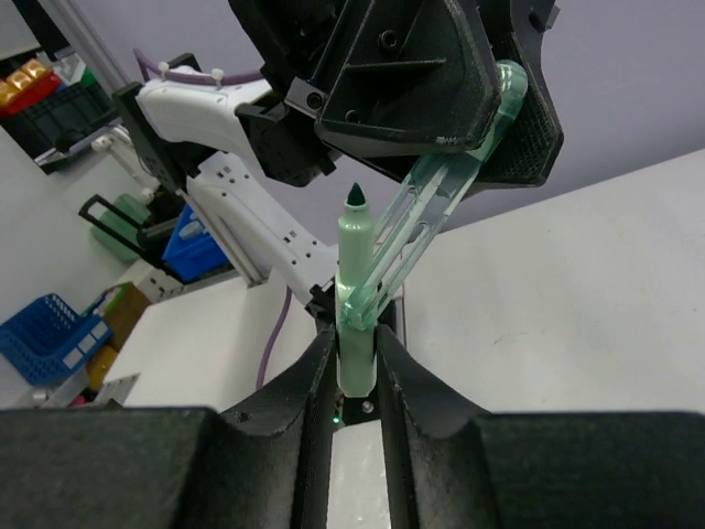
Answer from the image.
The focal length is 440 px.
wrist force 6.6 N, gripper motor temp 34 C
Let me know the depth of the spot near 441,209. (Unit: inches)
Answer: Approximately 4.5 inches.
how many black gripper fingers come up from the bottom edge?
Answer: There are two black gripper fingers.
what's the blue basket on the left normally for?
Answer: holding and storing small items
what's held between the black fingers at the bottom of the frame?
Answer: A light green marker with a dark green tip is held between them.
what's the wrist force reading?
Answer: The wrist force reads 6.6 N.
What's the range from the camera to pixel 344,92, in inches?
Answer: Approximately 5.8 inches.
